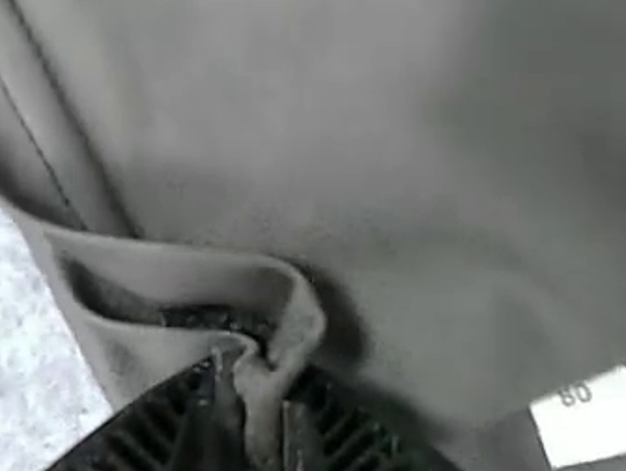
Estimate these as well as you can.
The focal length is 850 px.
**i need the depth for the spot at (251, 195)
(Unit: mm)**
147 mm

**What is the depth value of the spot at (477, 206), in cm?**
14.8 cm

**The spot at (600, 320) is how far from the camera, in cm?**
15.1 cm

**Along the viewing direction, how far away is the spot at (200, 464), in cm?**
13.0 cm

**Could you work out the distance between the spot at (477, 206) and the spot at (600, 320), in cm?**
3.0 cm

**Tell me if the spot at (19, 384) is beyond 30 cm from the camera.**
no

